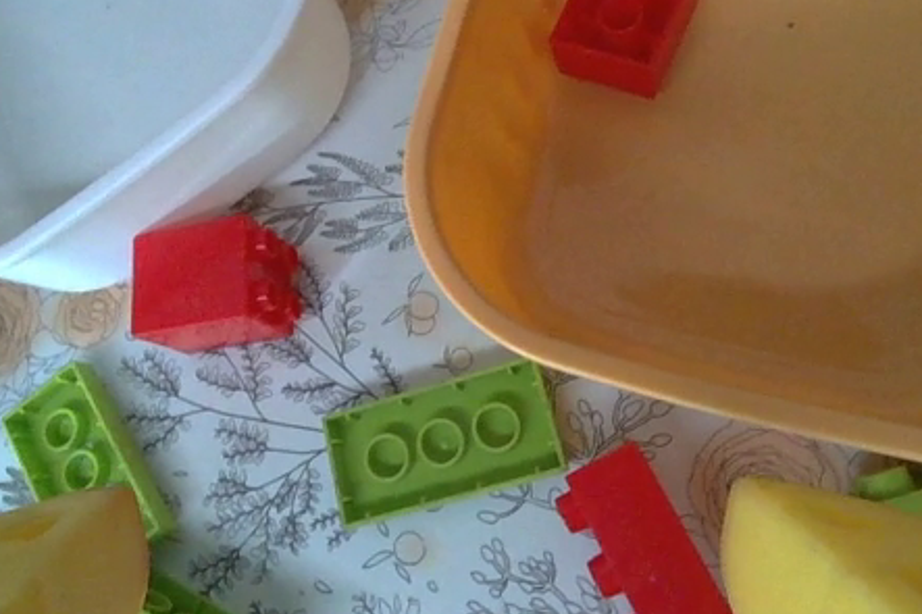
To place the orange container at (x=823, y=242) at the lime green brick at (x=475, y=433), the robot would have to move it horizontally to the left in the image.
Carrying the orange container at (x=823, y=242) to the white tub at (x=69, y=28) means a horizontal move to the left in the frame.
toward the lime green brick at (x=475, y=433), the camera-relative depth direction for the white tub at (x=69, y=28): closer
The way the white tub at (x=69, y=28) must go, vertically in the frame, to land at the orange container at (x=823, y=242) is down.
